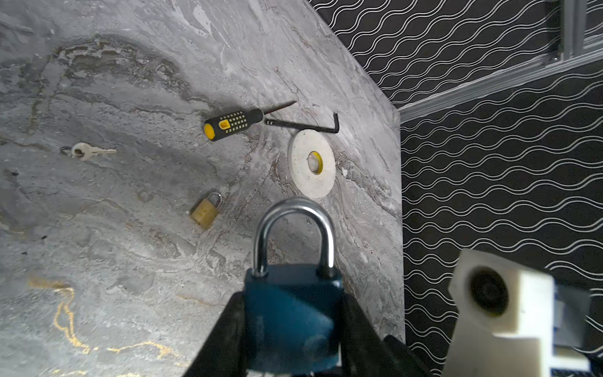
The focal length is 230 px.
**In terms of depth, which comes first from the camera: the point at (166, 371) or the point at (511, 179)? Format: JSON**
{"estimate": "point at (166, 371)"}

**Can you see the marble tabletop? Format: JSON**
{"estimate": true}

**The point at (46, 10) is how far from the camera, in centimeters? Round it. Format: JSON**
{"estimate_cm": 19}

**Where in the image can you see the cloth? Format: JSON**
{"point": null}

